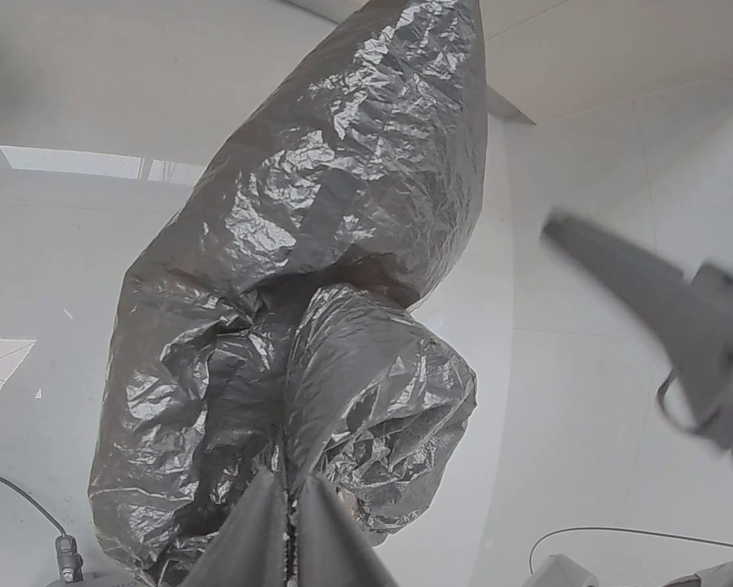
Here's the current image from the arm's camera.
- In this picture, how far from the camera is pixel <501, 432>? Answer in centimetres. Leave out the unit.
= 100.3
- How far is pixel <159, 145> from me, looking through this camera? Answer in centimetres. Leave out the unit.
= 39.1
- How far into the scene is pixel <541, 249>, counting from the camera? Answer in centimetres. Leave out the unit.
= 94.5
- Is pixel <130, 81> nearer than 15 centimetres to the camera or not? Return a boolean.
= False
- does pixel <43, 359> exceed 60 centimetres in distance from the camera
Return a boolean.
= False
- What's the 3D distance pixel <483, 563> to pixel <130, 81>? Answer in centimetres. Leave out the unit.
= 155.9
